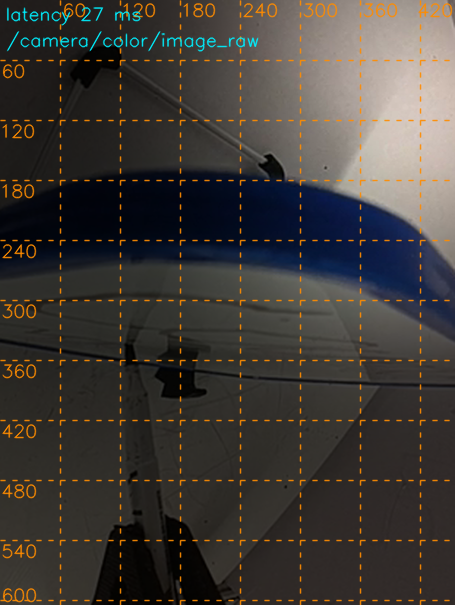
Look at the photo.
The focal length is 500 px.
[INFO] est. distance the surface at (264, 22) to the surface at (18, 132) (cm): 15.9
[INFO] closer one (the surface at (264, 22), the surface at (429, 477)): surface at (264, 22)
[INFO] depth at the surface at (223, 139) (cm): 28.8
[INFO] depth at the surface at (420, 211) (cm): 51.7
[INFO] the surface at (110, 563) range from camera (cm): 14.1
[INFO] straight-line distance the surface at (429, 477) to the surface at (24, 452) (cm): 53.9
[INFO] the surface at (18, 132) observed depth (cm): 20.4
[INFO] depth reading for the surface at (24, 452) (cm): 29.7
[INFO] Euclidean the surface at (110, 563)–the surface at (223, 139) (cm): 23.5
